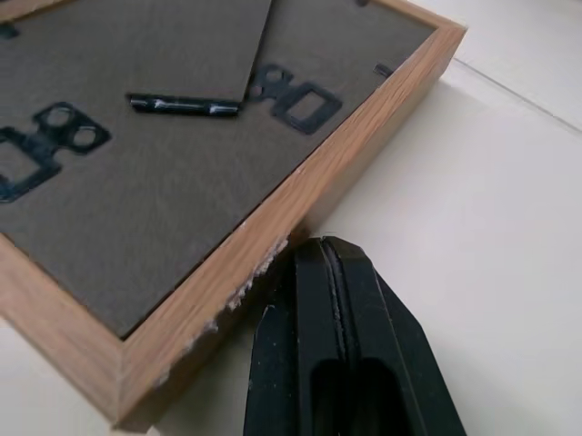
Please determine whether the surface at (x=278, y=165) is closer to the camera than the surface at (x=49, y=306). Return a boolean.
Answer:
False
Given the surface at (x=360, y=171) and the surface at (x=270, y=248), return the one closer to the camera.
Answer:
The surface at (x=270, y=248).
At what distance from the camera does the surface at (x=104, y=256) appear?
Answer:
72 millimetres.
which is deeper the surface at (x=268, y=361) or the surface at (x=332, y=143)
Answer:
The surface at (x=332, y=143).
